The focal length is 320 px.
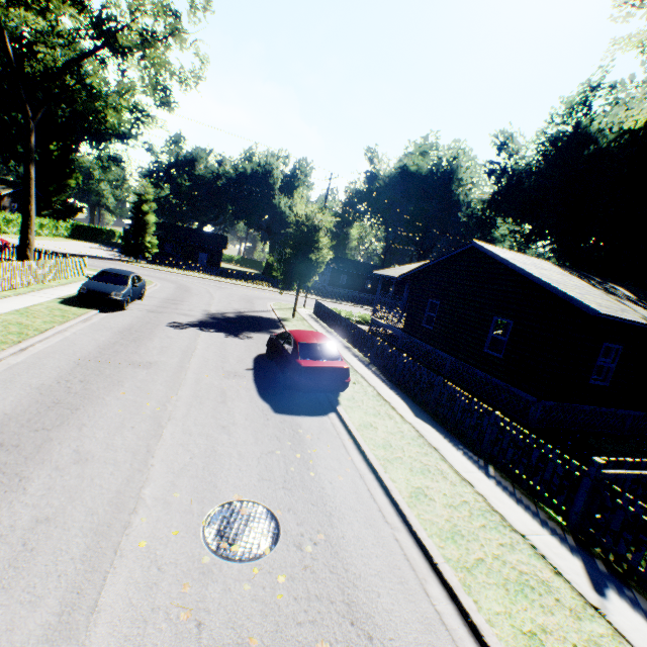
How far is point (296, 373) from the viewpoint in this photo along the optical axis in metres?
9.60

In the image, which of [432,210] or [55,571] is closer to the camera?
[55,571]

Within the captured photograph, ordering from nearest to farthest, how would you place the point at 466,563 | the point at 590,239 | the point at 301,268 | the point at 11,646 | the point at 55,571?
the point at 11,646, the point at 55,571, the point at 466,563, the point at 301,268, the point at 590,239

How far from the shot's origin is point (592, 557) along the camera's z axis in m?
5.70

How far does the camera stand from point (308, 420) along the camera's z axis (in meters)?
8.69

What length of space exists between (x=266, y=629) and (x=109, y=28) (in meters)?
27.2

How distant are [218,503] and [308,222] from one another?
19.2 meters

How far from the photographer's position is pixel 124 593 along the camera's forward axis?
12.0 feet

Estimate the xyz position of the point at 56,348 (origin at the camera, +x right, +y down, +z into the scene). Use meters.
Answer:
(-8.03, 0.74, 9.71)

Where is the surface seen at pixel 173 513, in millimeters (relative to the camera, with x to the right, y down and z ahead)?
(-2246, 2836, 4840)

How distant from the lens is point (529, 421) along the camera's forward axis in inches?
466

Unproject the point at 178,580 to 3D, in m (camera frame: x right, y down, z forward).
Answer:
(-1.75, 3.11, 3.91)

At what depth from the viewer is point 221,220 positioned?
7712 centimetres

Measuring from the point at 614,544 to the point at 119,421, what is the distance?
33.6 feet

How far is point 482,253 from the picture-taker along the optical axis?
50.4 ft

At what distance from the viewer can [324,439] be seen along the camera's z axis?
311 inches

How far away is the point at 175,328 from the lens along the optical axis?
47.6 ft

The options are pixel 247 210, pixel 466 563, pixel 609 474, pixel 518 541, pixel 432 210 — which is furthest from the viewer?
pixel 432 210

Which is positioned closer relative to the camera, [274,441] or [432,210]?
[274,441]

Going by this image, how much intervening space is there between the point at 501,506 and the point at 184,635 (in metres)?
6.02

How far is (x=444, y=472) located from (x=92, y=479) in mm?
6852

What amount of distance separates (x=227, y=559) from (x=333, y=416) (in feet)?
17.1

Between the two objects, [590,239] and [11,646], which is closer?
[11,646]
